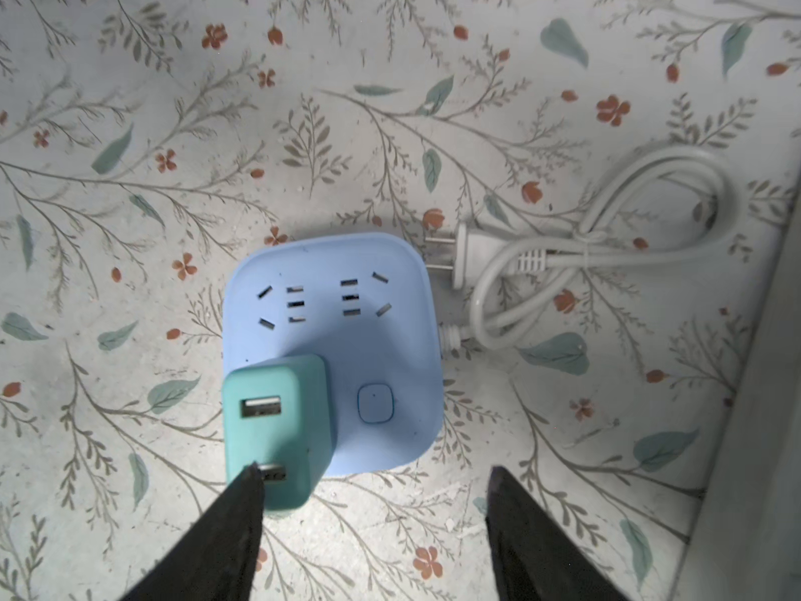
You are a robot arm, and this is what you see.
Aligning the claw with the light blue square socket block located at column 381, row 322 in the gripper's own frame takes 0.00 m right and 0.01 m up.
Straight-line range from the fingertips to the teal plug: 0.03 m.
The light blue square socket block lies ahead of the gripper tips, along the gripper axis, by 0.07 m.
